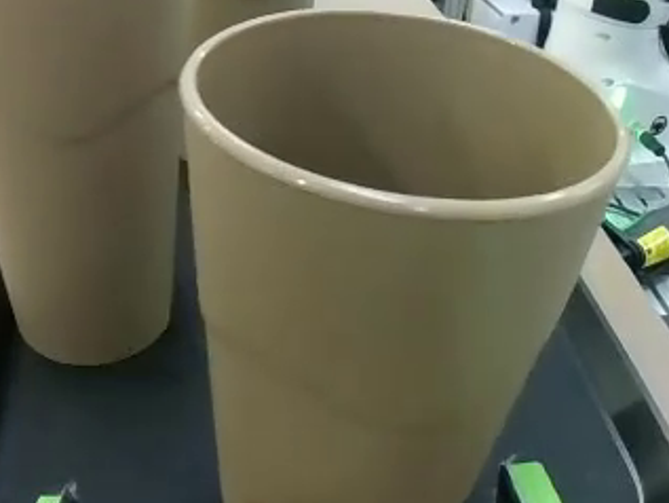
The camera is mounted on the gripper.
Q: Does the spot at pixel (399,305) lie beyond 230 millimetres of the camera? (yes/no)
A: no
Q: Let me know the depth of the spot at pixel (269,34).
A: ~16.5 centimetres
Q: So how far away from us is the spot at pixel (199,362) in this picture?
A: ~29.7 centimetres
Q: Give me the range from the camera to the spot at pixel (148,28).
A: ~20.6 centimetres
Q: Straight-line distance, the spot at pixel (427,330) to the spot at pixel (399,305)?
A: ~0.8 centimetres
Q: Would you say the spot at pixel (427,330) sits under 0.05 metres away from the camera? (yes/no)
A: no
